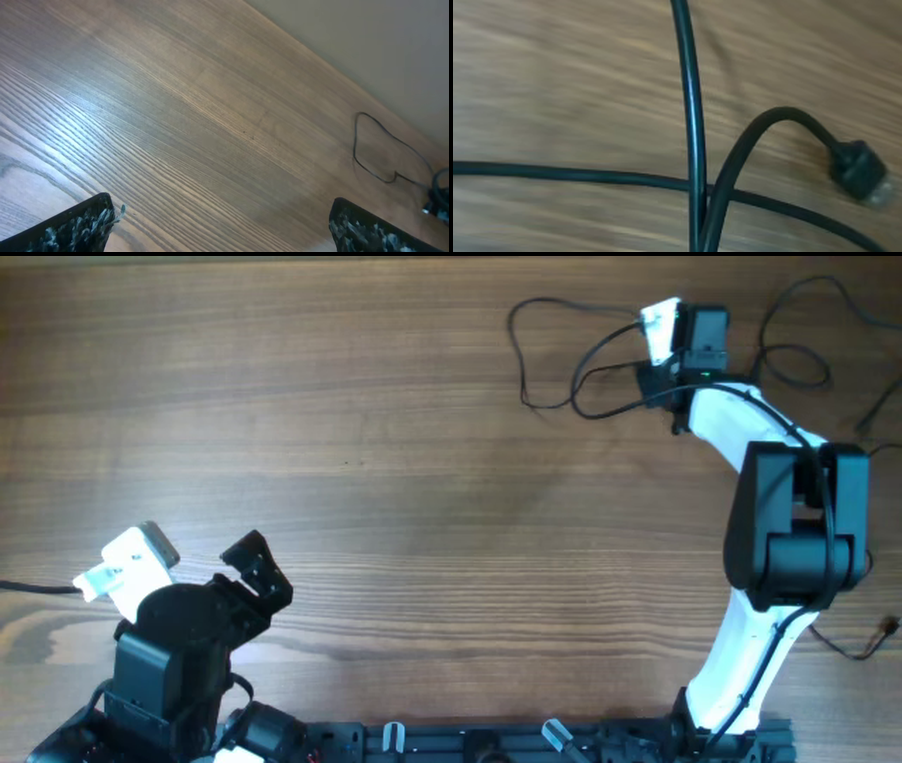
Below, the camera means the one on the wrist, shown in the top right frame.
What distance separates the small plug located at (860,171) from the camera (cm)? 15.2 centimeters.
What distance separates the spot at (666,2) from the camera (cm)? 14.7 centimeters.
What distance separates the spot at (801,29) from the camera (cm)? 16.2 centimeters.
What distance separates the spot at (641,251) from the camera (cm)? 12.8 centimeters.
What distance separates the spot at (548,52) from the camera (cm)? 13.1 centimeters.
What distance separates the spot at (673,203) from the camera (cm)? 13.4 centimeters.
